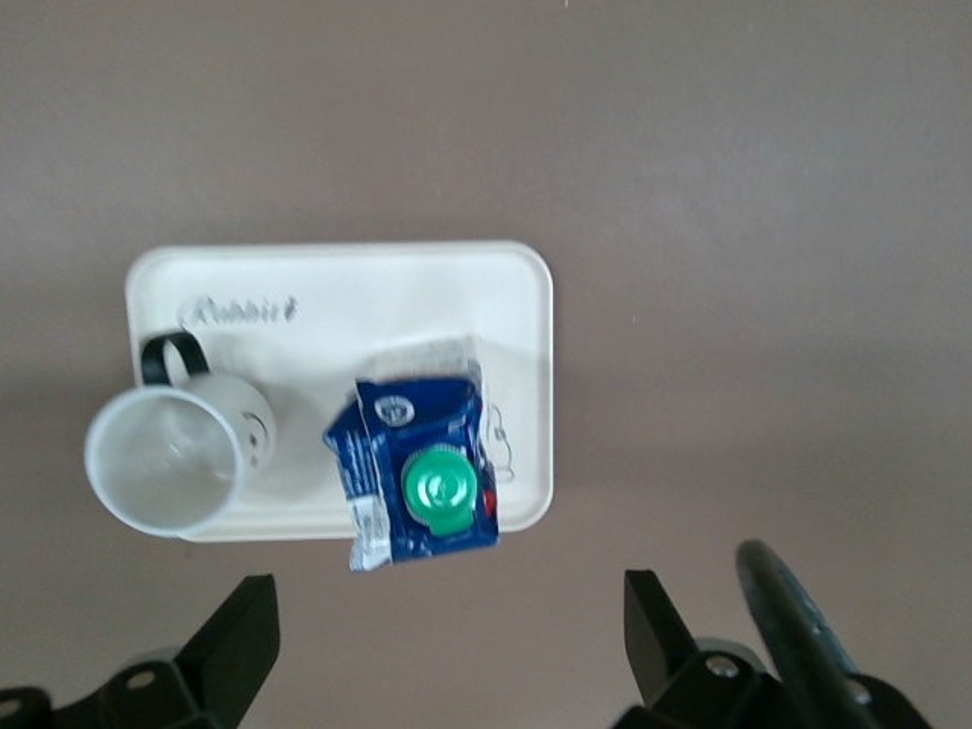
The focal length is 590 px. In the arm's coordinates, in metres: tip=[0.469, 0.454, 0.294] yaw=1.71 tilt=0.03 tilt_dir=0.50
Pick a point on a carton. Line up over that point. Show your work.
Carton: at (418, 474)
Going straight down, the gripper lands at: (460, 476)
Gap right in the image ≈ -0.018 m
Gap up in the image ≈ 0.001 m
Image right, in the arm's axes = (cos(yaw), sin(yaw)) = (cos(1.71), sin(1.71)) = (-0.139, 0.990)
Image up, in the arm's axes = (-sin(yaw), cos(yaw)) = (-0.990, -0.139)
Move = gap right × image right + gap up × image up = -0.018 × (-0.139, 0.990) + 0.001 × (-0.990, -0.139) = (0.002, -0.018) m
Goal = tip + move = (0.469, 0.454) + (0.002, -0.018) = (0.471, 0.436) m
Length of the move = √(0.002² + (-0.018)²) = 0.018 m
Lined up already (within 0.02 m)? 0.018 < 0.02, so yes
